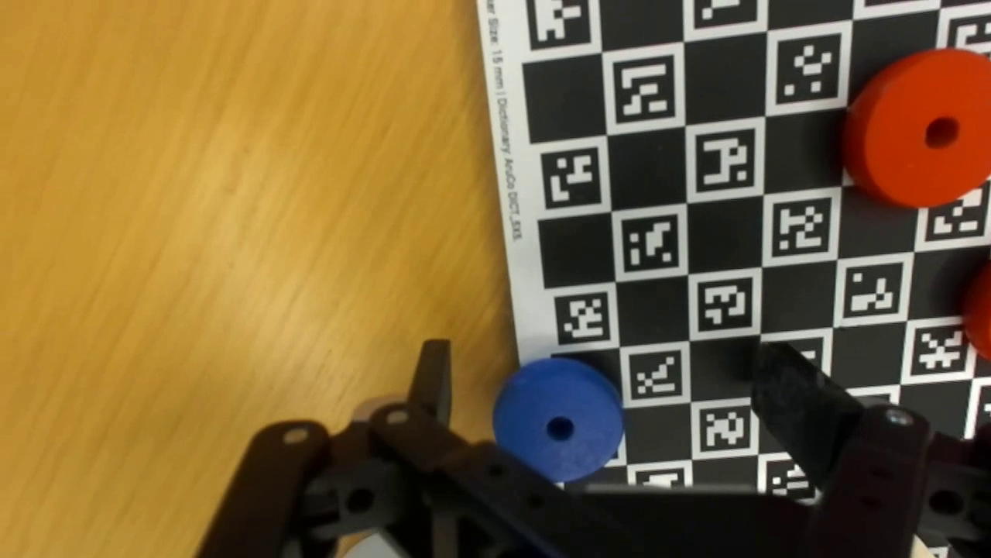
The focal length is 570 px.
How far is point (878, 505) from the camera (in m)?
0.08
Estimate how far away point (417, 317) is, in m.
0.17
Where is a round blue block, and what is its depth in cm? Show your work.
Location: (559, 404)
Edges: (508, 381), (614, 453)
Size in pixels = √((614 - 508)² + (453 - 381)²) = 128 px
Real size ≈ 3.8 cm
Distance from the camera = focal length · real size / size in pixels = 570 · 3.8 / 128 = 16.9 cm
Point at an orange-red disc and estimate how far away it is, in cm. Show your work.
Location: (917, 132)
Edges: (917, 53), (917, 207)
Size in pixels = 207 - 53 = 154 px
Real size ≈ 3.6 cm
Distance from the camera = focal length · real size / size in pixels = 570 · 3.6 / 154 = 13.3 cm
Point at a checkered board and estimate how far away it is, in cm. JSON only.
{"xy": [703, 245], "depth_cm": 15.5}
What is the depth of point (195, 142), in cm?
15.2
